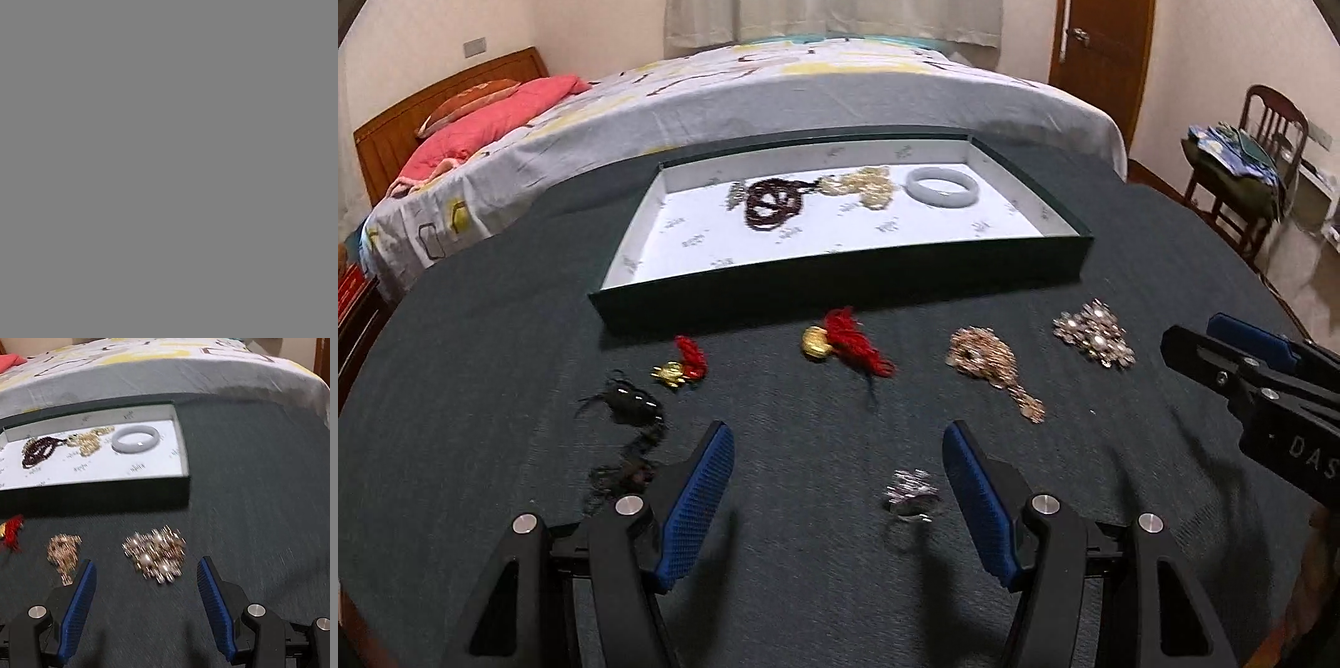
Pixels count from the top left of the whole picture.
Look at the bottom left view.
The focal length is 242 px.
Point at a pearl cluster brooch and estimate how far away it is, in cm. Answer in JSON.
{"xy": [156, 551], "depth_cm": 18.8}
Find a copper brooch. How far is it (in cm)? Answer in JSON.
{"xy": [64, 550], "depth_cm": 20.2}
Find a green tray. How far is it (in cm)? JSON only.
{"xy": [69, 497], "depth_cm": 23.2}
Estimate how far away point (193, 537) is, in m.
0.206
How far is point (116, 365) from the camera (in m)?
0.524
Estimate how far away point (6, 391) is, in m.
0.597
